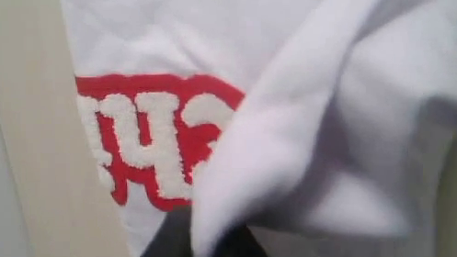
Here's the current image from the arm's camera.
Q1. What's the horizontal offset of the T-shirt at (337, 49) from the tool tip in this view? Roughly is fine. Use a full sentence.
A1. The off-center distance of the T-shirt at (337, 49) from the gripper centerline is 5 cm to the right.

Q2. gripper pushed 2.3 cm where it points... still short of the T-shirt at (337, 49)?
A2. Yes.

